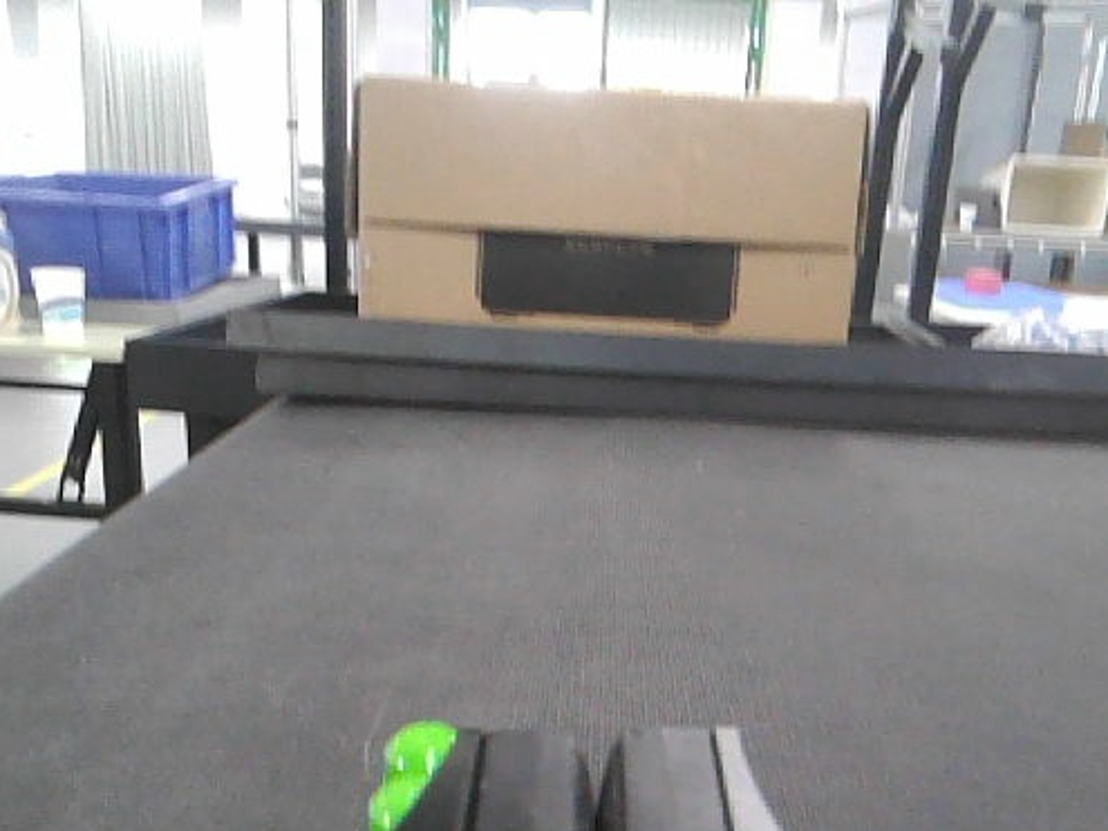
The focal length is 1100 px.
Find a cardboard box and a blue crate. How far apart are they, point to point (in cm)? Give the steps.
Cardboard box: pixel (663, 213), depth ≈ 97.7 cm
Blue crate: pixel (151, 236), depth ≈ 149.8 cm
Difference across the image ≈ 65.7 cm
Depth difference = 149.8 - 97.7 = 52.1 cm
Total distance = √(difference across the image² + depth difference²) = √(65.7² + 52.1²) = 83.9 cm
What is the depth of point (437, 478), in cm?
81.3
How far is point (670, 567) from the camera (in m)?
0.661
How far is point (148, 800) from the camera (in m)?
0.409
